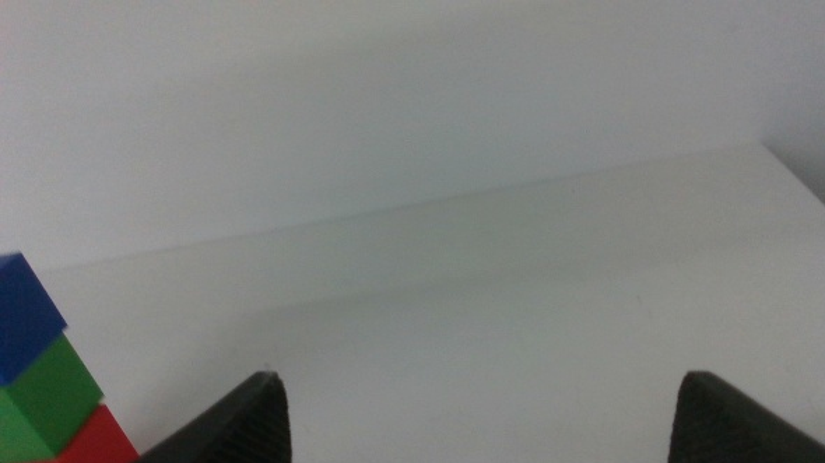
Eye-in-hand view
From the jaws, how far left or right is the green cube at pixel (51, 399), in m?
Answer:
Left: 0.215 m.
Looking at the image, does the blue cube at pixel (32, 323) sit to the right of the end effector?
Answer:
No.
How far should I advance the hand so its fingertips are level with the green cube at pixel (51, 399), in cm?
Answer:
~18.3 cm.
